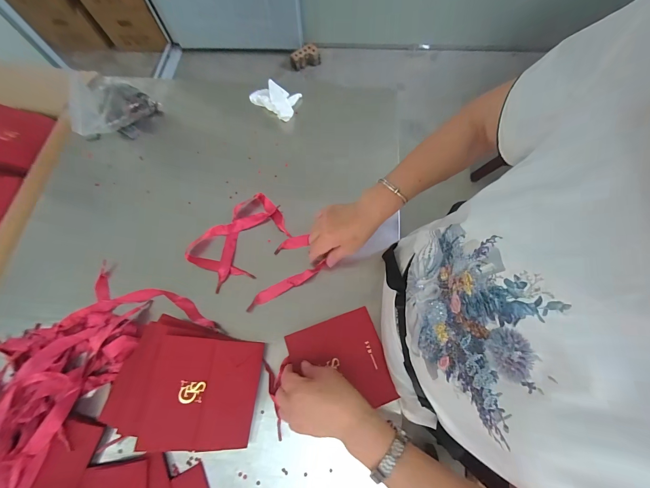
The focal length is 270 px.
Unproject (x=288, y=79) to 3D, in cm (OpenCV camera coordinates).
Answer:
(-22.2, -99.4, 166.5)

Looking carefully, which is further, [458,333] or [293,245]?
[293,245]

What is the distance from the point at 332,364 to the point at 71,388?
0.39 metres

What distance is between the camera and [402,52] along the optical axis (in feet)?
5.83

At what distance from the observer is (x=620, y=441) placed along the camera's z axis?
13.8 cm

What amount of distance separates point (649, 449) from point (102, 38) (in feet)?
8.88

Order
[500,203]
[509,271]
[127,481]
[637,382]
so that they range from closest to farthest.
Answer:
[637,382] → [509,271] → [500,203] → [127,481]

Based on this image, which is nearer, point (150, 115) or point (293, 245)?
point (293, 245)

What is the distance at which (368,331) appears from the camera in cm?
44.1

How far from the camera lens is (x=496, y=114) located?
13.37 inches

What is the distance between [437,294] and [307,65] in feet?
6.05

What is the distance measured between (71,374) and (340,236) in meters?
0.46

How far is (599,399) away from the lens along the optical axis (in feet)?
0.49

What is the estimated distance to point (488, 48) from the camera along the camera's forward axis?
5.950 feet

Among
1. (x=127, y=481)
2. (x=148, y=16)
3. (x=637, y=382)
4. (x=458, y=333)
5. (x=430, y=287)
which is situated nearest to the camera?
(x=637, y=382)

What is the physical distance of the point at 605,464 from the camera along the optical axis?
0.14m

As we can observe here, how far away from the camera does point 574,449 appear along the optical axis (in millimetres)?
152

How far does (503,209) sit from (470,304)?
3.23 inches

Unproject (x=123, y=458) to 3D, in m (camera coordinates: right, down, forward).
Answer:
(-0.292, 0.311, 0.399)

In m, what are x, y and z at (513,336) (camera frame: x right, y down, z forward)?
(0.135, 0.067, 0.198)

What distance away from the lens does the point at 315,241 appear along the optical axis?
0.43 metres

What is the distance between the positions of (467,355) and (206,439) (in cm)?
35.5

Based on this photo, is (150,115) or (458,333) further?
(150,115)
